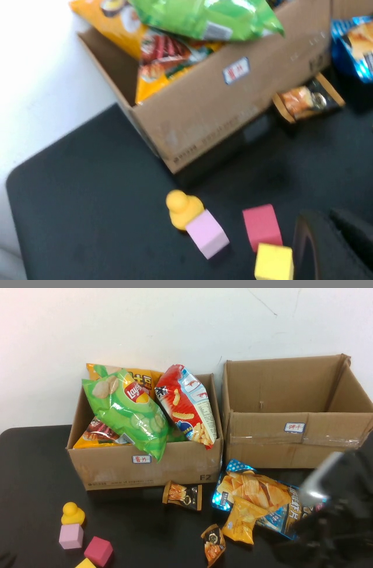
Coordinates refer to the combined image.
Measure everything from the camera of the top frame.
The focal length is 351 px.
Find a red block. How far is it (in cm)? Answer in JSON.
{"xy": [262, 226], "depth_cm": 40.7}
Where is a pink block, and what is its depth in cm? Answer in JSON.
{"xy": [207, 234], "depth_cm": 41.6}
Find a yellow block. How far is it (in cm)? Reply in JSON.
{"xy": [274, 263], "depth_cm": 39.6}
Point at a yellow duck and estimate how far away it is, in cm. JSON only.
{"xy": [184, 209], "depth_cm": 45.2}
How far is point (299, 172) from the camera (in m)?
0.465
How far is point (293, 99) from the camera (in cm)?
50.9
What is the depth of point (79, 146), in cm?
61.9
